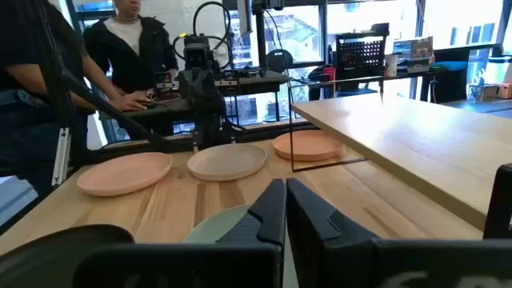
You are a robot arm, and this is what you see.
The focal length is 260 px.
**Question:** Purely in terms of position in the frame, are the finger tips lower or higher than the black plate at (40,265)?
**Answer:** higher

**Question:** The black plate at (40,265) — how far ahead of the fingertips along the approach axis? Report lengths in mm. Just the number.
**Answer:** 166

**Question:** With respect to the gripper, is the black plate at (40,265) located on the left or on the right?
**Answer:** left

